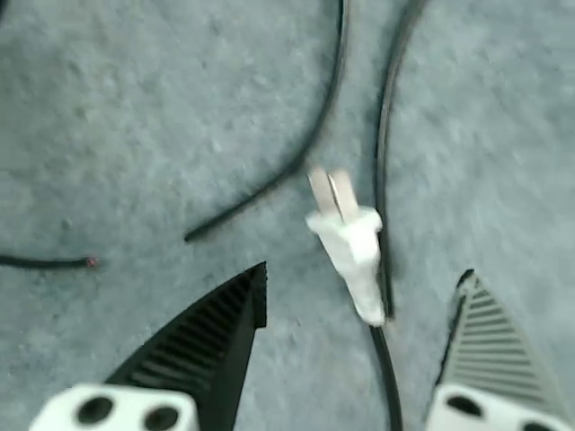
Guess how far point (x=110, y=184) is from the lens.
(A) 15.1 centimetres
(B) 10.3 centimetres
(A)
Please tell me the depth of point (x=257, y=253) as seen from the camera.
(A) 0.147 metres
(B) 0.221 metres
(A)
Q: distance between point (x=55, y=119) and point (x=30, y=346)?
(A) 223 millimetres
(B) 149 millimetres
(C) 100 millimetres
(C)
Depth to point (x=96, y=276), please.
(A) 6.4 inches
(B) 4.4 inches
(A)
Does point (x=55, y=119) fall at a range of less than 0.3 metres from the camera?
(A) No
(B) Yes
(B)
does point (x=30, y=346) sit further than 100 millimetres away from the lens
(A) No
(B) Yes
(B)
